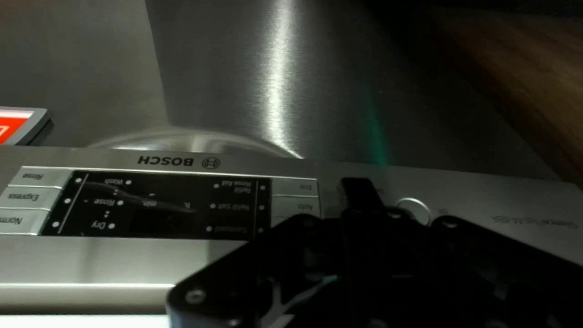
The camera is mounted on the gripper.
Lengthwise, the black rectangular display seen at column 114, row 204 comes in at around 12 cm.
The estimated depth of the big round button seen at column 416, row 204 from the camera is 21 cm.
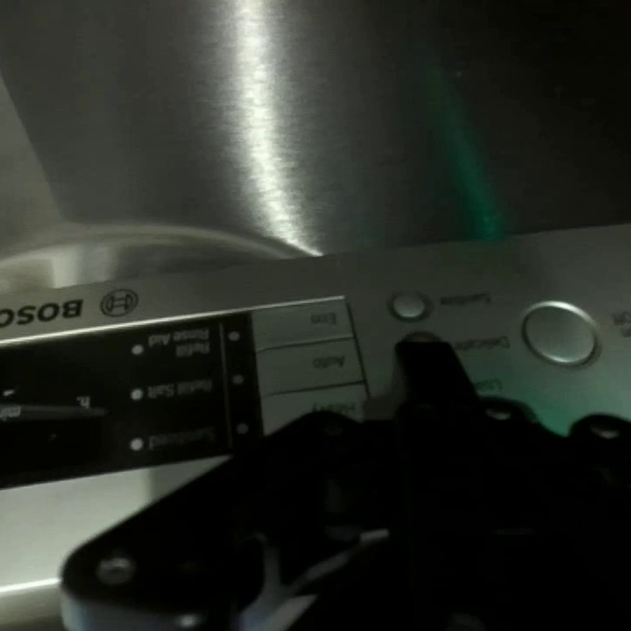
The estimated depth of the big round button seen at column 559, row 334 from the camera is 19 cm.
